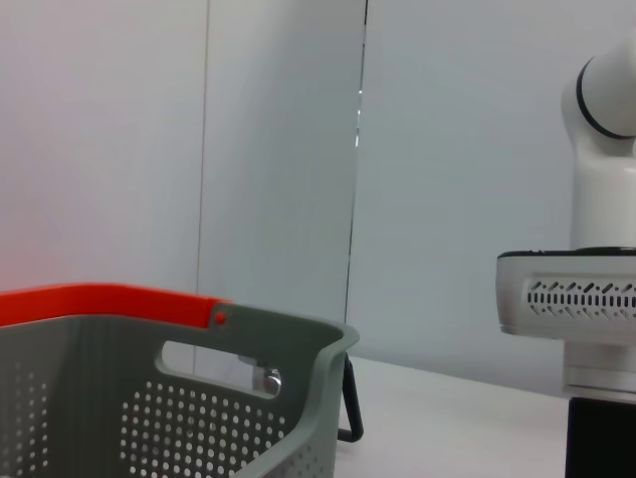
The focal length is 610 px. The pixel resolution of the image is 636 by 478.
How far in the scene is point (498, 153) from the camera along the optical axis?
920 mm

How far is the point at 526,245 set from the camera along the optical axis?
35.86 inches

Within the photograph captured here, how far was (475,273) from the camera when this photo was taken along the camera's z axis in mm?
939

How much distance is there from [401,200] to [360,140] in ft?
0.391

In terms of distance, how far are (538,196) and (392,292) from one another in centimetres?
26.2

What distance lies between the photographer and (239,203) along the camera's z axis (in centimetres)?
72.6

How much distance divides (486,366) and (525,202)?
255 millimetres

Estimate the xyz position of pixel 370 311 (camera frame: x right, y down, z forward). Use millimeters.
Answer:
(85, 118, 997)

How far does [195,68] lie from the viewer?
63.4 centimetres

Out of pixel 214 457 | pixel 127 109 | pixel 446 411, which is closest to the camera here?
pixel 214 457

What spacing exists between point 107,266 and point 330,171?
45.5 centimetres

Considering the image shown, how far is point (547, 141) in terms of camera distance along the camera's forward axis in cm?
89.8

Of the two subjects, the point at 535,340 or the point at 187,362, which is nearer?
the point at 187,362

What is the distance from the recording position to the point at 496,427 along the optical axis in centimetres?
73.8

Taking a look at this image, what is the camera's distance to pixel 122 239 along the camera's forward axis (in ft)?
1.832

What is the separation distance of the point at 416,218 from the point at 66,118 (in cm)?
59.4

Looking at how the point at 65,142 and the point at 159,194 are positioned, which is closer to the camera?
the point at 65,142

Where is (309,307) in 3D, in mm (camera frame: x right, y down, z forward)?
(-12, 102, 910)

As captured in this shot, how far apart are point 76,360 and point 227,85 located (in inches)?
13.81

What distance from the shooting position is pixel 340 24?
915 millimetres

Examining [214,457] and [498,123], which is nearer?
[214,457]

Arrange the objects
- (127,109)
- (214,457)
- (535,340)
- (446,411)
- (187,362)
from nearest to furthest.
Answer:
(214,457)
(127,109)
(187,362)
(446,411)
(535,340)

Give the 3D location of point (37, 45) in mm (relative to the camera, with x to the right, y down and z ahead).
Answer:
(-212, -146, 466)
